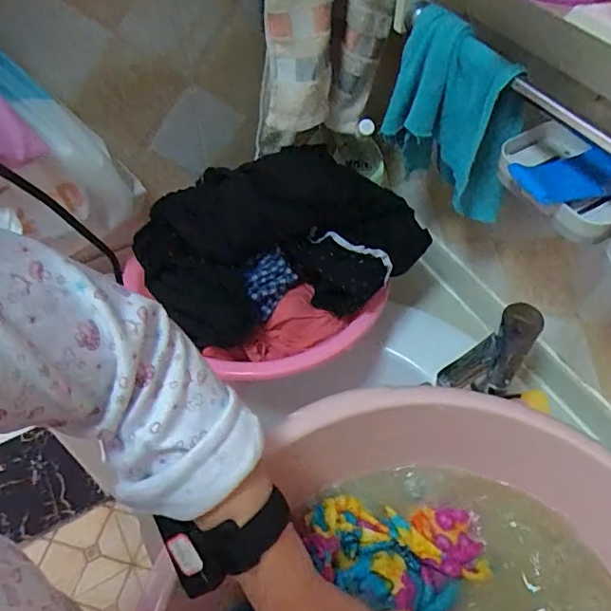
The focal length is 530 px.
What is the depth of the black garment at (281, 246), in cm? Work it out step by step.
Edge pixels: (144, 281), (411, 208)
Actual size ≈ 34.0 cm
Size in the image = √((411 - 144)² + (281 - 208)²) = 277 px
Distance = focal length · actual size / size in the image = 530 · 34.0 / 277 = 65.1 cm
